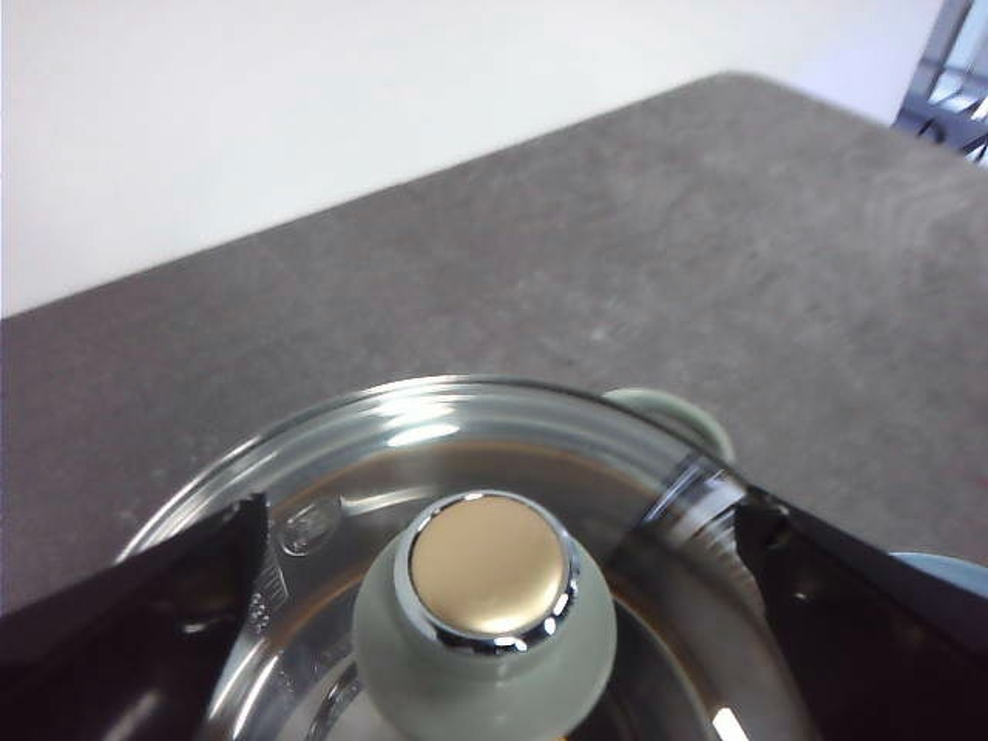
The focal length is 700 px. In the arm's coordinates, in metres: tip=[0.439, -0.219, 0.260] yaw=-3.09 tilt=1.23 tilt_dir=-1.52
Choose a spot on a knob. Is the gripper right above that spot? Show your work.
Knob: pixel (485, 610)
Where the gripper would land: (501, 657)
Error right in the picture ≈ -0.004 m
Error up in the picture ≈ 0.010 m
Picture right, in the arm's axes = (cos(yaw), sin(yaw)) = (cos(-3.09), sin(-3.09)) = (-0.999, -0.052)
Picture up, in the arm's axes = (-sin(yaw), cos(yaw)) = (0.052, -0.999)
Move = error right × picture right + error up × picture up = -0.004 × (-0.999, -0.052) + 0.010 × (0.052, -0.999) = (0.005, -0.010) m
Goal = tip + move = (0.439, -0.219) + (0.005, -0.010) = (0.444, -0.229) m
Distance to move = √(0.005² + (-0.010)²) = 0.011 m
Lined up (within 0.02 m)? 0.011 < 0.02, so yes
